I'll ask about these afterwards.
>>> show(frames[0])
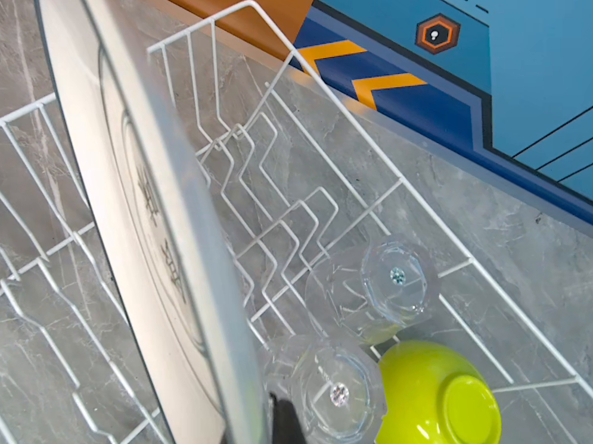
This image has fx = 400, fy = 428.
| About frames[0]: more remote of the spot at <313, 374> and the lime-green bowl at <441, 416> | The lime-green bowl at <441, 416>. |
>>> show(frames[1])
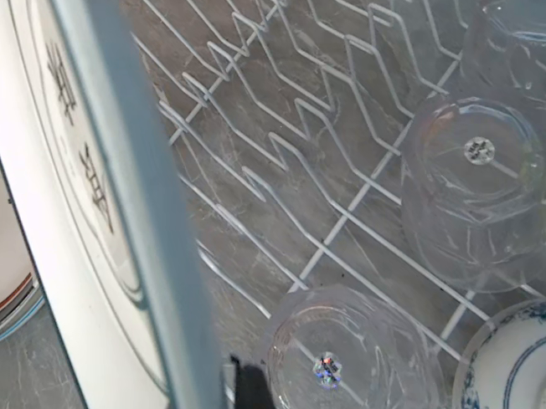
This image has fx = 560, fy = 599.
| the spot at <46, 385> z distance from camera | 43cm. |
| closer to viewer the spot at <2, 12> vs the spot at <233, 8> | The spot at <2, 12>. |
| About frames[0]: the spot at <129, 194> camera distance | 17cm. |
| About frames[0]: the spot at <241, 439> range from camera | 7cm. |
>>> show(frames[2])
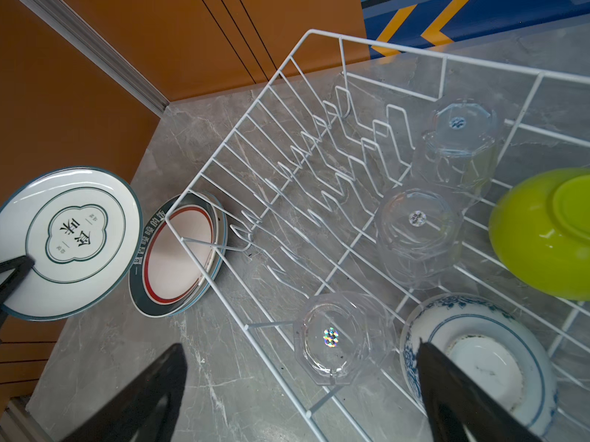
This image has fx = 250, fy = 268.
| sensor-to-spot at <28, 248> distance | 32cm. |
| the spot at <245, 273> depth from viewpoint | 40cm. |
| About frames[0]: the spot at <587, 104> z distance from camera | 46cm. |
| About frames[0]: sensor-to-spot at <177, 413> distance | 17cm. |
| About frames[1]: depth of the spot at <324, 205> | 41cm. |
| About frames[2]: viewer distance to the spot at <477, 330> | 19cm. |
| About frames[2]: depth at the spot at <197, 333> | 40cm. |
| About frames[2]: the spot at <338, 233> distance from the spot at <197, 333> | 27cm. |
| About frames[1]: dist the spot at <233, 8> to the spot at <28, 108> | 34cm. |
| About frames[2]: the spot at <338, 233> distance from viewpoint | 35cm. |
